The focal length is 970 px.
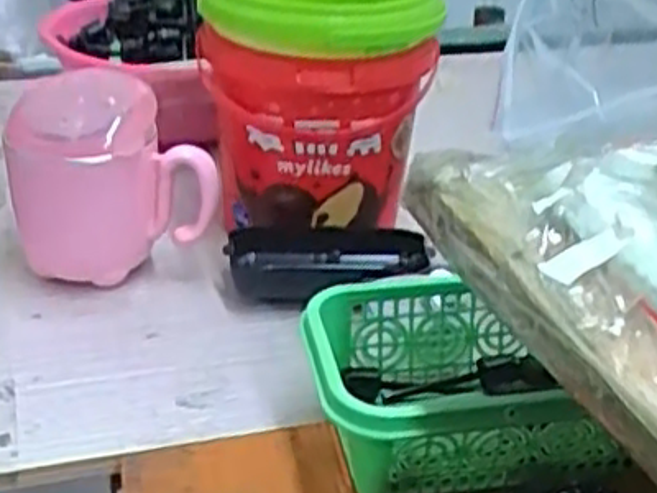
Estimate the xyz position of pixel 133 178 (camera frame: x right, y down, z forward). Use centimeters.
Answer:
(-9.8, -3.4, 48.7)

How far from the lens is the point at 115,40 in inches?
25.69

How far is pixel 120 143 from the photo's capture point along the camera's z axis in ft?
1.562

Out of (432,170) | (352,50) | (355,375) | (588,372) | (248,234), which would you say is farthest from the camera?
(248,234)

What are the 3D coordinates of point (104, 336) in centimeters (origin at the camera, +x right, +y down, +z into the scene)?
(-11.3, 4.5, 48.7)

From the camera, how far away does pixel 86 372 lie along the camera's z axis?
18.05 inches

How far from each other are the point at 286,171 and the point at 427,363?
5.58 inches

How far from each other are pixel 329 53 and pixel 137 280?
162 millimetres

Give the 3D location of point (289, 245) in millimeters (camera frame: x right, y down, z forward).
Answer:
(-21, 0, 536)

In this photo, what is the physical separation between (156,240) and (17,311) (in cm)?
8.2

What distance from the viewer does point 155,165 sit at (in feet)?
1.616

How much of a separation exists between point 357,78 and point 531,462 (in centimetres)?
21.4

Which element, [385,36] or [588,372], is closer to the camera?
[588,372]

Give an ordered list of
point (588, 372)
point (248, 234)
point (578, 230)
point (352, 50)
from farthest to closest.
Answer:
1. point (248, 234)
2. point (352, 50)
3. point (578, 230)
4. point (588, 372)

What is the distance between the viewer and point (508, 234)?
0.308m

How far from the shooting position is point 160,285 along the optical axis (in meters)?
0.526

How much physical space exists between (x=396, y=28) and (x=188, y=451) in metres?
0.234

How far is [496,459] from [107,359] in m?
0.197

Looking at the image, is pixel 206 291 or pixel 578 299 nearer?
pixel 578 299

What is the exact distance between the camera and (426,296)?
433mm

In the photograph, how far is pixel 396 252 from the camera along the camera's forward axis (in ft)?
1.770

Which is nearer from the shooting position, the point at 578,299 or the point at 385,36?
the point at 578,299

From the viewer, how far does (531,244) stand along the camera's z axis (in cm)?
30.3
